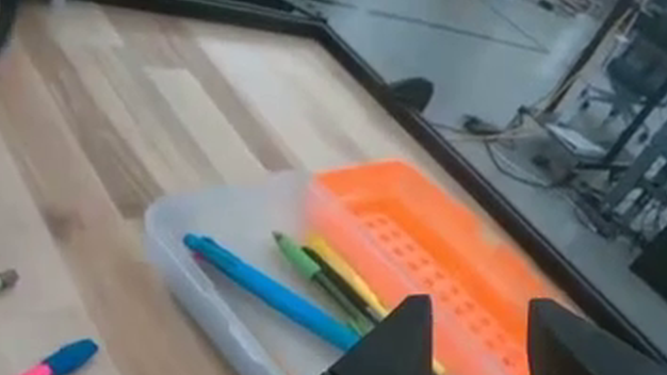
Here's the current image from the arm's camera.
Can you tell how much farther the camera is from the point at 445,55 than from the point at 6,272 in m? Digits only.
3.79
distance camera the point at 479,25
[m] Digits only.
4.79
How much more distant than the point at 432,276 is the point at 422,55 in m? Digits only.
3.42
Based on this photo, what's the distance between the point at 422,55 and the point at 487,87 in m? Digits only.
0.47
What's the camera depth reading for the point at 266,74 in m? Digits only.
0.65
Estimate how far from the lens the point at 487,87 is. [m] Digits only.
3.95
